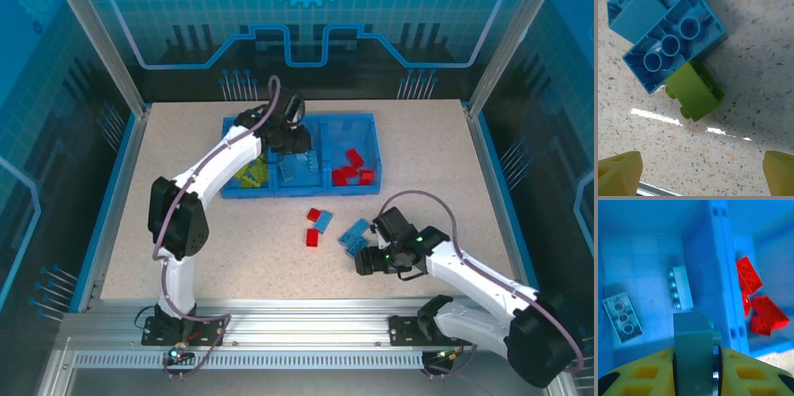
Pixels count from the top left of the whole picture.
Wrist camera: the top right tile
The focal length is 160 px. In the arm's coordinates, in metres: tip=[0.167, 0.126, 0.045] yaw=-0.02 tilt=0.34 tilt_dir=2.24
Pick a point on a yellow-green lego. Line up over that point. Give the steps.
Yellow-green lego: at (693, 92)
Where the gripper would land: (712, 133)
Offset right in the picture ≈ -0.006 m
Offset up in the picture ≈ 0.039 m
Picture right, in the arm's axes = (cos(yaw), sin(yaw)) = (cos(-0.02), sin(-0.02)) = (1.000, -0.020)
Picture up, in the arm's axes = (-sin(yaw), cos(yaw)) = (0.020, 1.000)
Move = offset right × picture right + offset up × picture up = -0.006 × (1.000, -0.020) + 0.039 × (0.020, 1.000) = (-0.005, 0.039) m
Target = tip + move = (0.167, 0.126) + (-0.005, 0.039) = (0.162, 0.165) m
Length of the move = √((-0.005)² + 0.039²) = 0.039 m
Lined up before moving (within 0.02 m)? 0.039 ≥ 0.02, so no
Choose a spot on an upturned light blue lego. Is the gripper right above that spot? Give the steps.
Upturned light blue lego: at (670, 45)
Where the gripper would land: (712, 133)
Offset right in the picture ≈ -0.025 m
Offset up in the picture ≈ 0.068 m
Picture right, in the arm's axes = (cos(yaw), sin(yaw)) = (cos(-0.02), sin(-0.02)) = (1.000, -0.020)
Picture up, in the arm's axes = (-sin(yaw), cos(yaw)) = (0.020, 1.000)
Move = offset right × picture right + offset up × picture up = -0.025 × (1.000, -0.020) + 0.068 × (0.020, 1.000) = (-0.024, 0.069) m
Target = tip + move = (0.167, 0.126) + (-0.024, 0.069) = (0.143, 0.195) m
Length of the move = √((-0.024)² + 0.069²) = 0.073 m
Lined up (within 0.02 m)? 0.073 ≥ 0.02, so no
